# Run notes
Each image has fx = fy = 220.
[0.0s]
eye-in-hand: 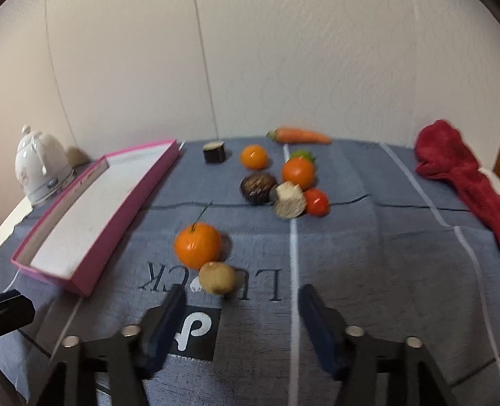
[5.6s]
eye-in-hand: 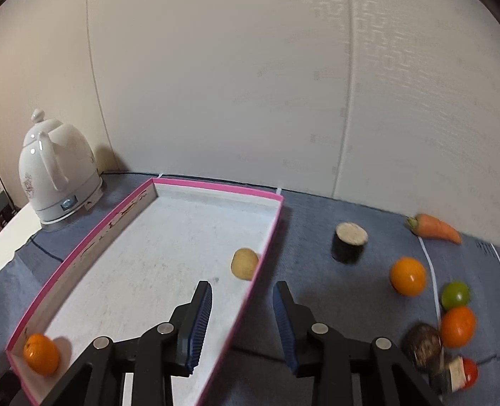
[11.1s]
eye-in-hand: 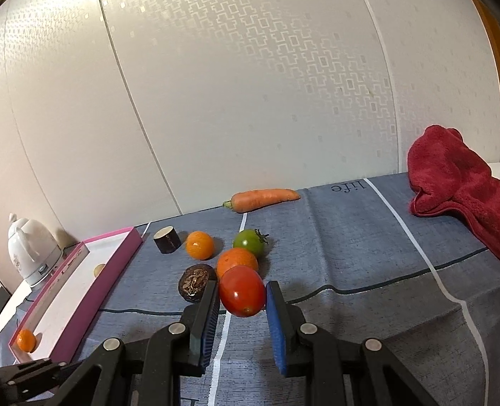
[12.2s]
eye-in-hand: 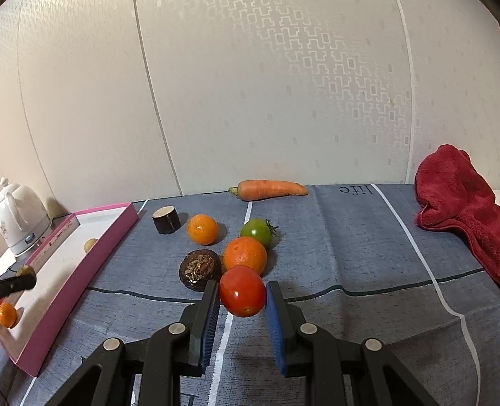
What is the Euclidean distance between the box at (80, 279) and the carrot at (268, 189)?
0.275 metres
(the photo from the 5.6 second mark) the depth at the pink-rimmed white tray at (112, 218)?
0.225 metres
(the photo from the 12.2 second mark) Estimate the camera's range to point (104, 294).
0.189 metres
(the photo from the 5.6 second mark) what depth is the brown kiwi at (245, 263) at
0.177 metres
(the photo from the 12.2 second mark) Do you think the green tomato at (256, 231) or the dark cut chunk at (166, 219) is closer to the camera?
the green tomato
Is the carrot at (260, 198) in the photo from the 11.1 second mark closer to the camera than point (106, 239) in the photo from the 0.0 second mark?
no
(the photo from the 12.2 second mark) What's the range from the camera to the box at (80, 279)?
0.190 metres
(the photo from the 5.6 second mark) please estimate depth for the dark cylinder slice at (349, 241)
0.181 metres
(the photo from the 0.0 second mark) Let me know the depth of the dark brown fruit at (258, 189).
0.230 metres
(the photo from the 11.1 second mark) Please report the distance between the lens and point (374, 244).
0.193 metres
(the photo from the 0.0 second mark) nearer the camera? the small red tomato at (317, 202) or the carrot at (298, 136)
the small red tomato
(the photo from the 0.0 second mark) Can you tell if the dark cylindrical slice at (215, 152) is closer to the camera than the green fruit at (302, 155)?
no
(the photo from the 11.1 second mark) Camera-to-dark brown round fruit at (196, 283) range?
0.190 metres
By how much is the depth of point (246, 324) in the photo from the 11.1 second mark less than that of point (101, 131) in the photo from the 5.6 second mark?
0.175 metres
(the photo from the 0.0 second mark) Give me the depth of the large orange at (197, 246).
0.162 metres
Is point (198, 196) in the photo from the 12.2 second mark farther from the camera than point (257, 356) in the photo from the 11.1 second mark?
yes
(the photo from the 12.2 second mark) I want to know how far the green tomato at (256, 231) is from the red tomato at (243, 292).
0.103 metres
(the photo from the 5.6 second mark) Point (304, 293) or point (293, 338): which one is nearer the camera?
point (293, 338)
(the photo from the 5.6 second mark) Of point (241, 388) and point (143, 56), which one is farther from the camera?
point (143, 56)
